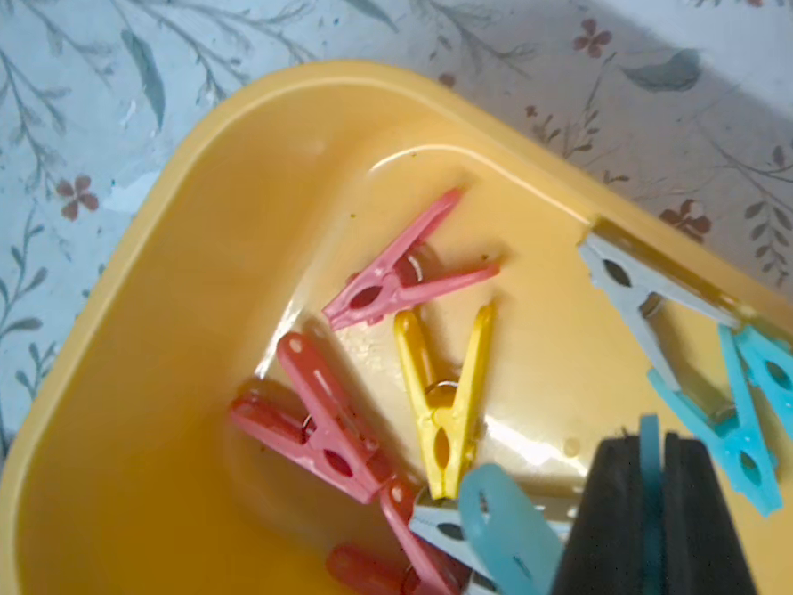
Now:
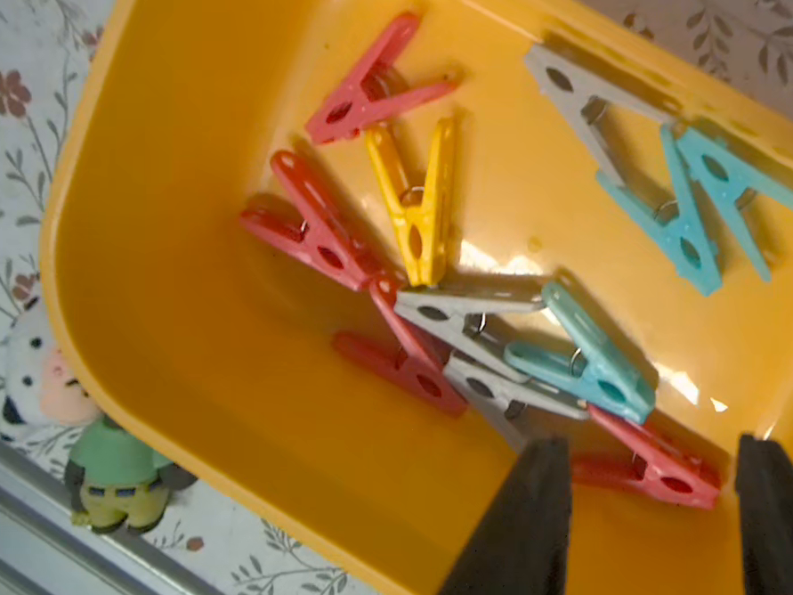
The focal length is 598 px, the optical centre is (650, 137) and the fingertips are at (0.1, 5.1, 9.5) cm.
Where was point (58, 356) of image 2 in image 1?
out of view
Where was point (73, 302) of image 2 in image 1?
[32, 530]
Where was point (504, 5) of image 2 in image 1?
[558, 191]
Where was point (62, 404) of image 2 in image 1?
out of view
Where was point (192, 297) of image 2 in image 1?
[165, 513]
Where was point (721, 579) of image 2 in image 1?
out of view
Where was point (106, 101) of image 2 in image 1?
[126, 290]
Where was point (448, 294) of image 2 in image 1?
[473, 508]
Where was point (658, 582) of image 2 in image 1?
out of view
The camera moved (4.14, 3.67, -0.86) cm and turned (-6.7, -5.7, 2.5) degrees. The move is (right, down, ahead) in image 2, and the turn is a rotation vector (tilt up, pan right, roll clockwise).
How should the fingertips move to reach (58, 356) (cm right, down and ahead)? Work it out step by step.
Same point in image 1: out of view, so can't triangulate
Depth ≈ 22.6 cm
Right of the camera ≈ -22.5 cm
Down from the camera ≈ 7.8 cm
From the fingertips = (right, down, depth) − fingertips = (-22.5, 7.8, 22.6) − (0.1, 5.1, 9.5) = (-22.6, 2.7, 13.1) cm
Between the fingers? no
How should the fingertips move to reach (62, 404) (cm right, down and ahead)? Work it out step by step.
Same point in image 1: out of view, so can't triangulate
Depth ≈ 22.7 cm
Right of the camera ≈ -22.4 cm
Down from the camera ≈ 9.5 cm
From the fingertips = (right, down, depth) − fingertips = (-22.4, 9.5, 22.7) − (0.1, 5.1, 9.5) = (-22.5, 4.4, 13.2) cm
Between the fingers? no
